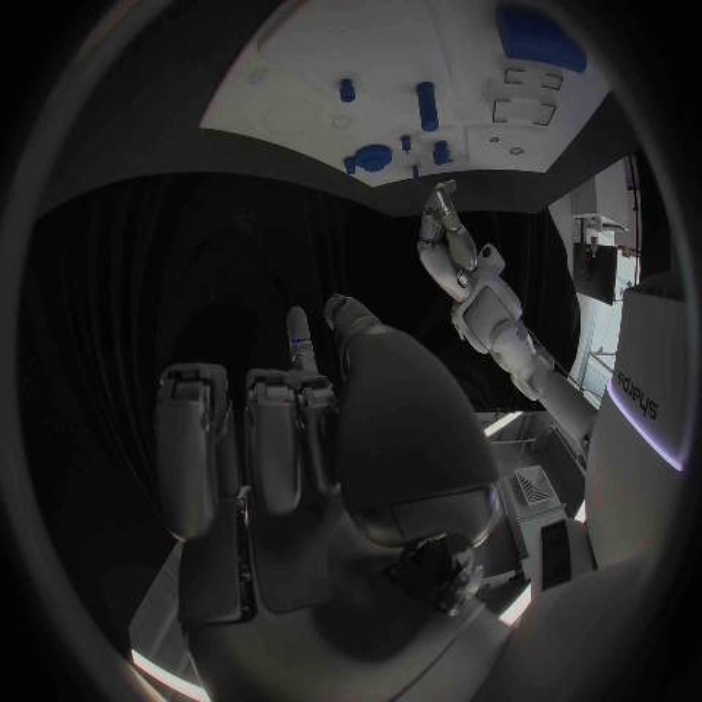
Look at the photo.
Relative to the camera, point (350, 183) is deeper than point (262, 157) by 6.5 inches.
The distance from the camera to point (490, 402) is 45.0 inches.
Point (476, 360) sits 40.8 inches from the camera.
The depth of point (243, 152) is 7.9 inches.
